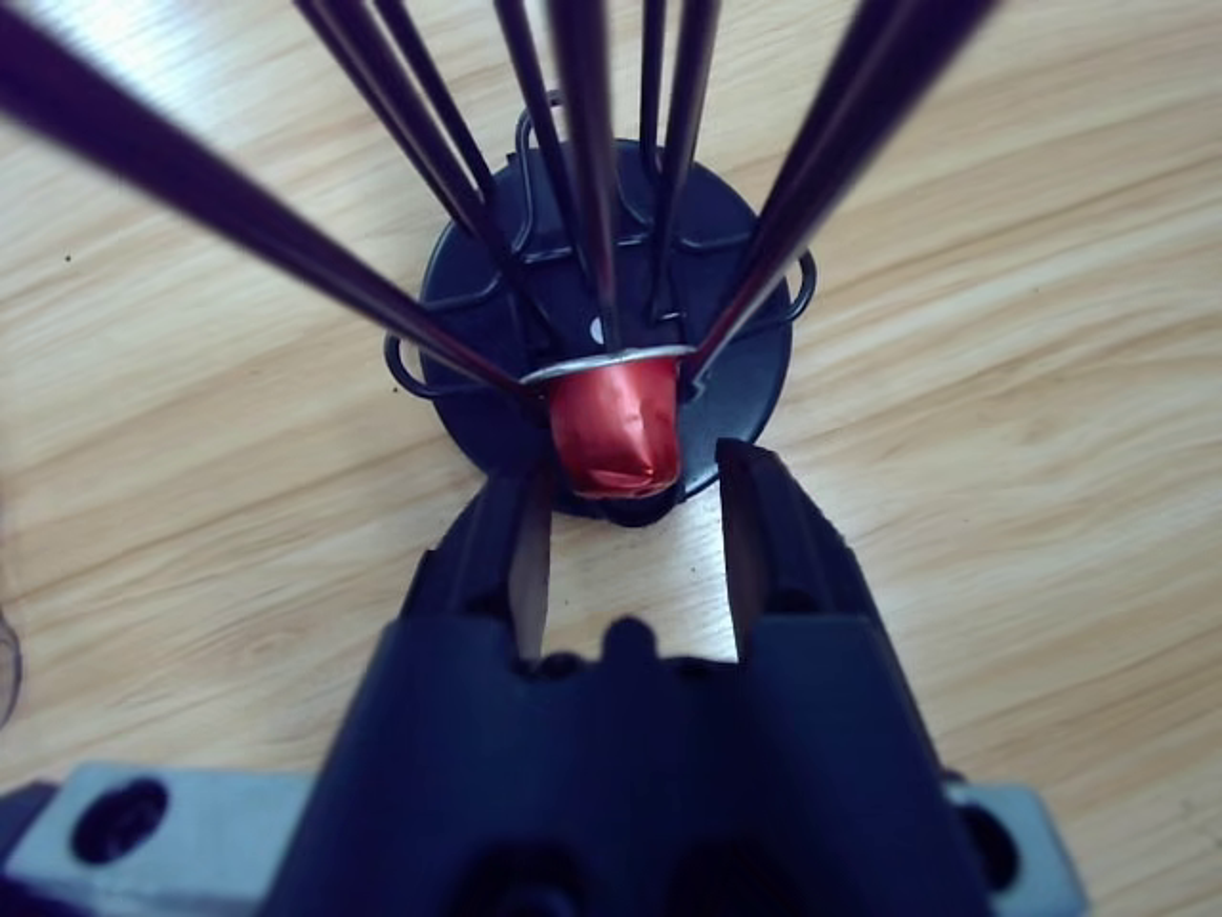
[request] Tell me how wide the red capsule is.
[reply] Approximately 25 mm.
